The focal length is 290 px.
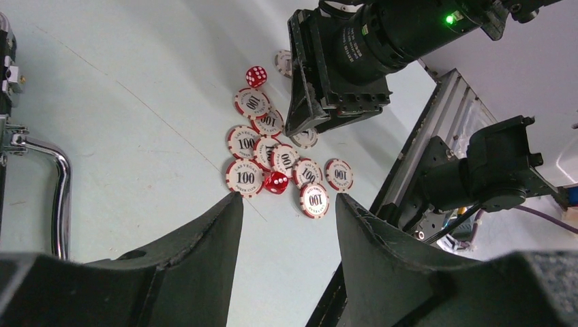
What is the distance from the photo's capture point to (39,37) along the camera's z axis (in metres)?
0.242

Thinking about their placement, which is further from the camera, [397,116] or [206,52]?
[397,116]

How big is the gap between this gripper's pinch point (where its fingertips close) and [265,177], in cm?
15.5

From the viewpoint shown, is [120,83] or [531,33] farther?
[531,33]

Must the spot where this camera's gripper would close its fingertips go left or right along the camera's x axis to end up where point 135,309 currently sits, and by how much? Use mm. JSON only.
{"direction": "left", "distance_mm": 27}

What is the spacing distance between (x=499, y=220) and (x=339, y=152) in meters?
0.341

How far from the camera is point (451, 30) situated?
0.183m

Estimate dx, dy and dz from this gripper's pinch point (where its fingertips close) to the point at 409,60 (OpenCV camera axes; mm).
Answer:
(92, -96, 70)

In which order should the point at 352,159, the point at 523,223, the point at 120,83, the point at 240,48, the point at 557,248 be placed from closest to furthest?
1. the point at 120,83
2. the point at 240,48
3. the point at 352,159
4. the point at 523,223
5. the point at 557,248

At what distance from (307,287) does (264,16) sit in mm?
330

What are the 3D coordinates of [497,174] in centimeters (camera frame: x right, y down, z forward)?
(21.9, 1.0, 30.7)

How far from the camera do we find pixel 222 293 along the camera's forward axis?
10.8 centimetres

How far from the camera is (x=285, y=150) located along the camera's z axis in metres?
0.322

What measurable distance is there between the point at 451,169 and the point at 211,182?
0.973 feet

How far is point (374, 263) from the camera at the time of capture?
0.266ft

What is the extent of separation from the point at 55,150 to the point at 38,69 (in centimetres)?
7.8

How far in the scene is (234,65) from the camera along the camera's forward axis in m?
0.331

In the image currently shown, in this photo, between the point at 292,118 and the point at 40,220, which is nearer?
the point at 40,220

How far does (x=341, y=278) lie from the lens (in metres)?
0.318

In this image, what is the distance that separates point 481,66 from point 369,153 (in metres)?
0.359

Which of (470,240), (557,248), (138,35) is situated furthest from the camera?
(557,248)

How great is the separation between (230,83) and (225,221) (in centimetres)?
24.1

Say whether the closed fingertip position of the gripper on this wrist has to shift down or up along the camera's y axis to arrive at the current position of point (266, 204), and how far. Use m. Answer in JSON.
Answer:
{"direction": "down", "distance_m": 0.023}

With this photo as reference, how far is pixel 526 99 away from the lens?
1.836ft

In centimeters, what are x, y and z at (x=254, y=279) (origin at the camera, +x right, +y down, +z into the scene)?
(-3.4, 10.6, 26.9)

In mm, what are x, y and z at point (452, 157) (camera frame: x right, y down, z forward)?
(263, -11, 473)

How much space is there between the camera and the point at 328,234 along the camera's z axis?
0.325 meters
